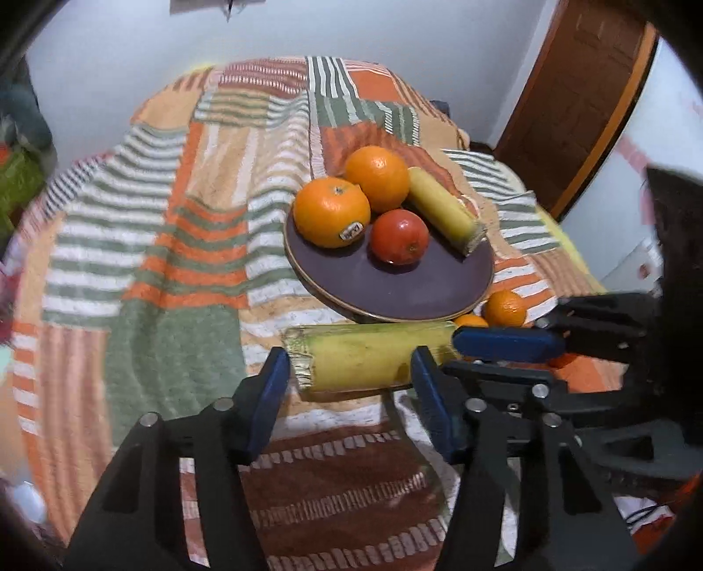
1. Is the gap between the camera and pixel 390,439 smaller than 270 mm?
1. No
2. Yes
2
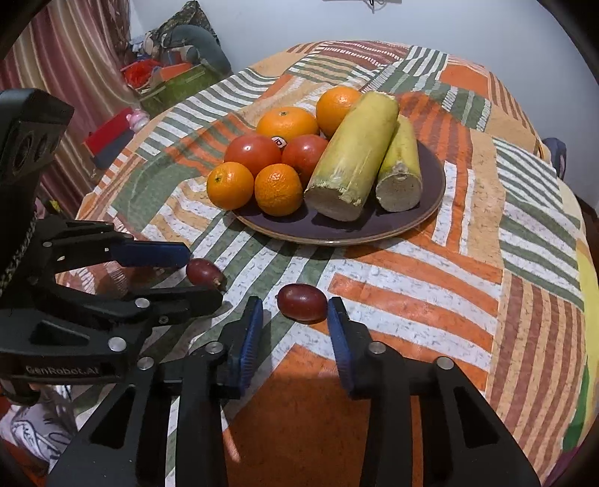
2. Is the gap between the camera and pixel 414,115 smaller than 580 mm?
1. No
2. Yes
2
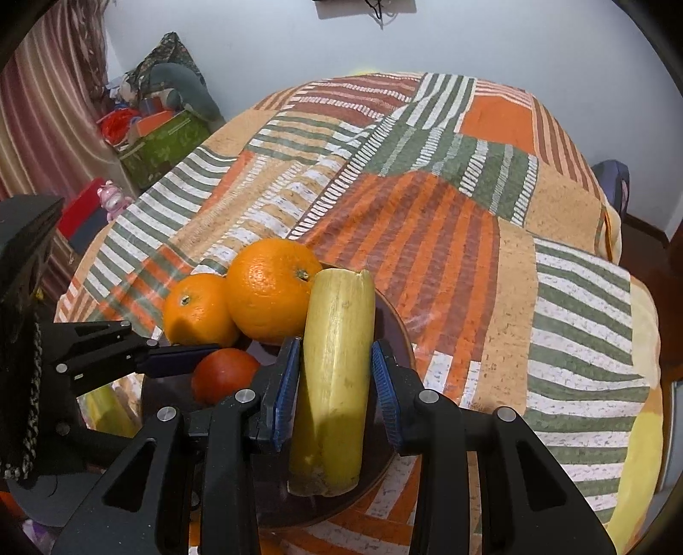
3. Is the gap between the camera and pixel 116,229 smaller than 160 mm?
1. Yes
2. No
2
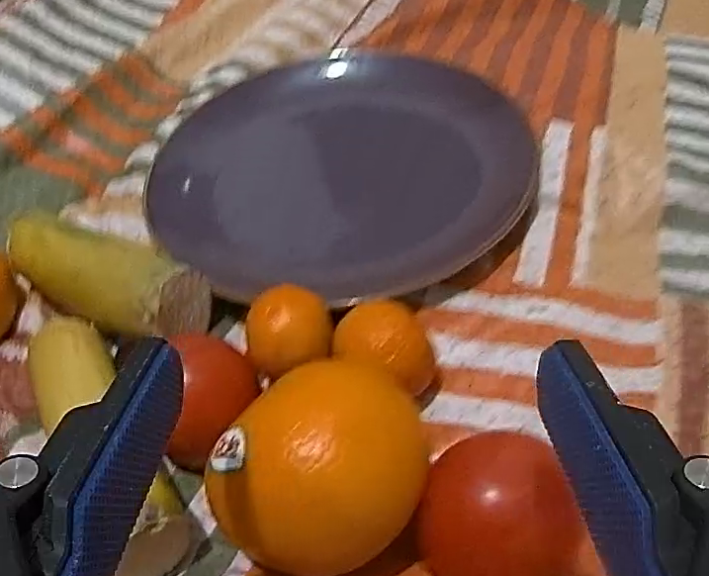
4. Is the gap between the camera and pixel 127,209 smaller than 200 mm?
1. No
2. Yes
1
